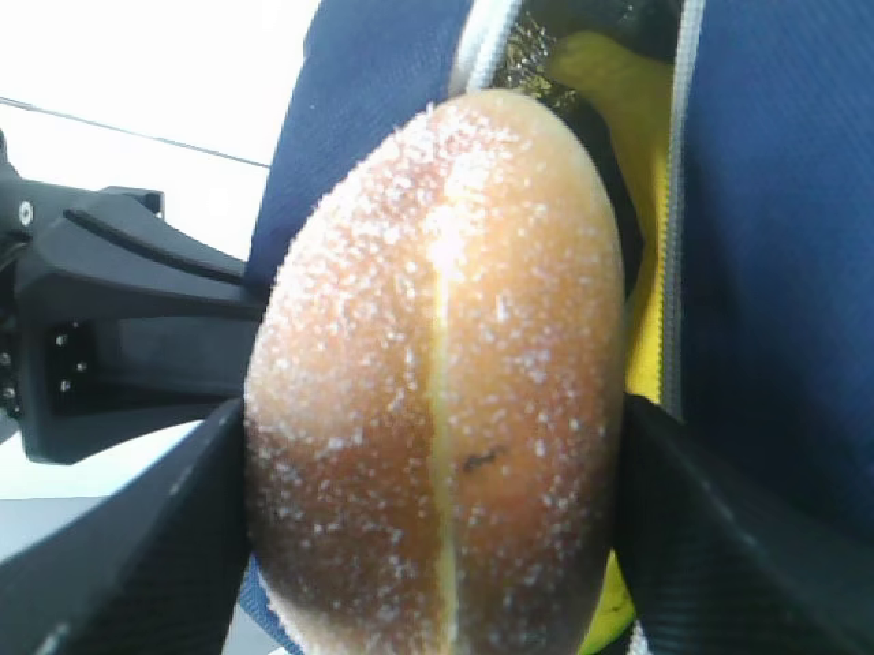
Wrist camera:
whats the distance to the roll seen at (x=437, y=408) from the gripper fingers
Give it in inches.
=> About 1.3 in.
